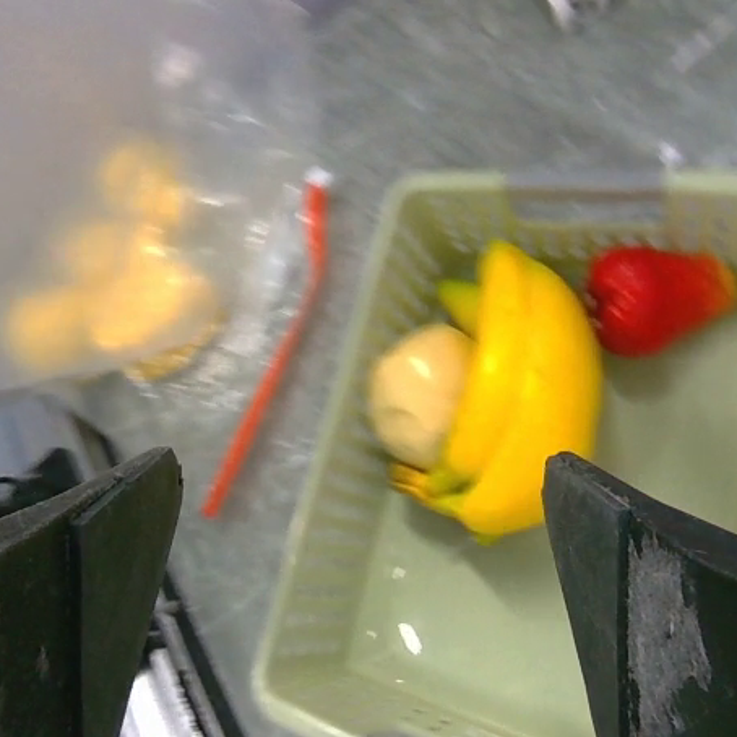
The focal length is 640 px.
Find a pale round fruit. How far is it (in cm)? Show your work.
Position in the image: (418, 380)
Edge pixels: (393, 456), (434, 325)
Size in the image = √((434 - 393)² + (456 - 325)²) = 137 px
Physical size ≈ 7.4 cm
Depth = focal length × physical size / size in the image = 640 × 7.4 / 137 = 34.6 cm
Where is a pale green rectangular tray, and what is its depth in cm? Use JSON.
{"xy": [418, 637], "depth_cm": 36.6}
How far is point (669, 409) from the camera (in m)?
0.34
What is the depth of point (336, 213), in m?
0.48
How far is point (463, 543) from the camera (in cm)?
37.0
